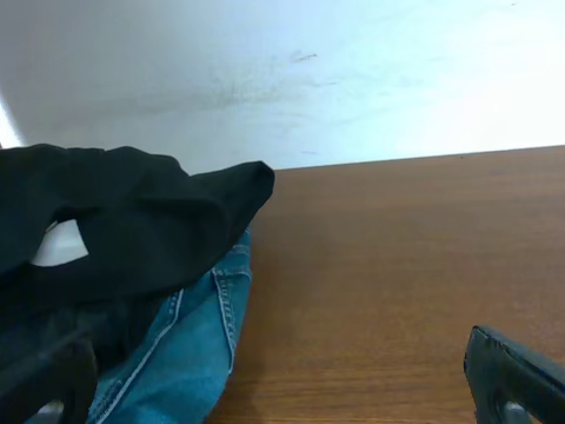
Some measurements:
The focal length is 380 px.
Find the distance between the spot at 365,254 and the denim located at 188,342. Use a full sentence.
The estimated distance from the denim located at 188,342 to the spot at 365,254 is 0.207 m.
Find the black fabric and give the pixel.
82,236
